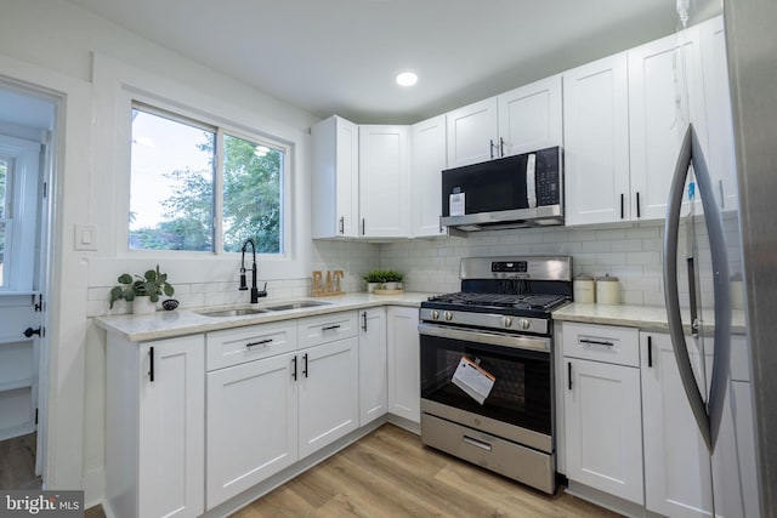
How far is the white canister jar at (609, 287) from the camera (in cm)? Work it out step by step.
Endpoints: (607, 275), (607, 304)
Physical size ≈ 18.3 cm
Apparent size = 304 - 275 = 29 px
Focal length ≈ 340 px
Depth = focal length · physical size / apparent size = 340 · 18.3 / 29 = 214.6 cm
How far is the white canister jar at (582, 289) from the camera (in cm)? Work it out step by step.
Endpoints: (584, 275), (584, 303)
Physical size ≈ 17.6 cm
Apparent size = 303 - 275 = 28 px
Depth = focal length · physical size / apparent size = 340 · 17.6 / 28 = 213.7 cm
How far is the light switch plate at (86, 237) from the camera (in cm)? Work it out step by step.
Endpoints: (85, 224), (85, 251)
Physical size ≈ 13.5 cm
Apparent size = 251 - 224 = 27 px
Depth = focal length · physical size / apparent size = 340 · 13.5 / 27 = 170.0 cm
